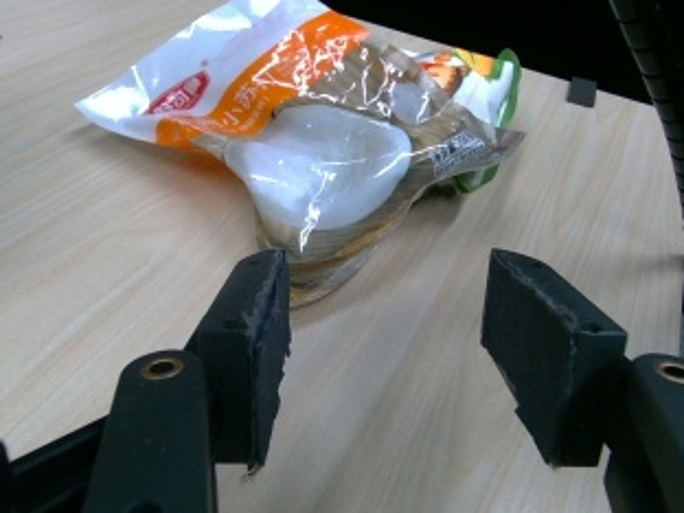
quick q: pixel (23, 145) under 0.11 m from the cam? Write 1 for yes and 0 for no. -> 0
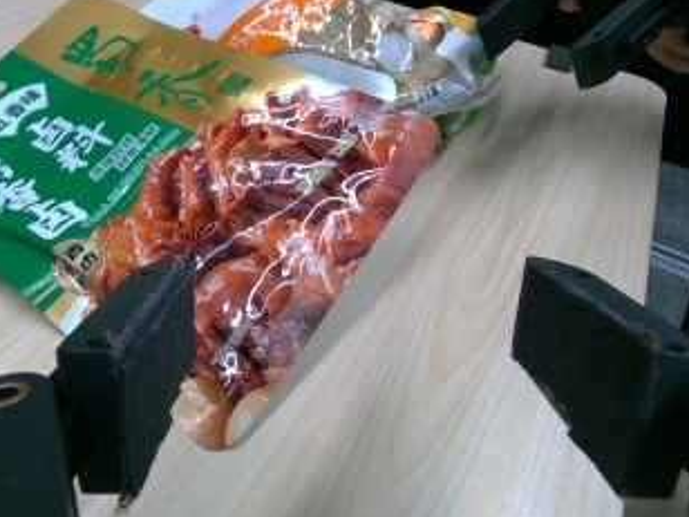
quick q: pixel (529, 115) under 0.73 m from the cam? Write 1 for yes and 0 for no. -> 1
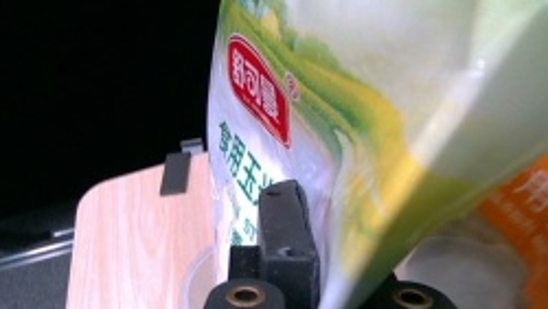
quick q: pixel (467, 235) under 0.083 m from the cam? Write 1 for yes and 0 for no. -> 0
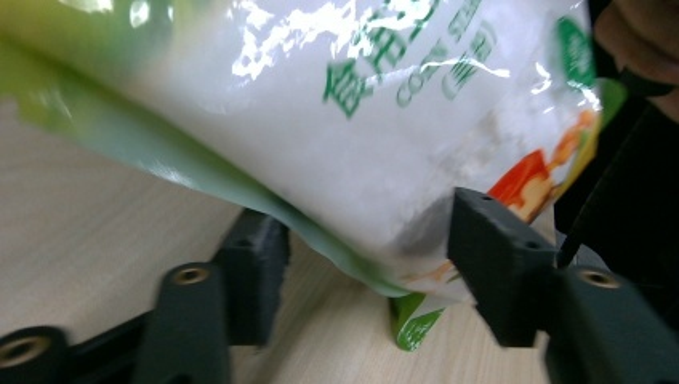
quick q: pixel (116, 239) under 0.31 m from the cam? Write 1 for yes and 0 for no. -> 1
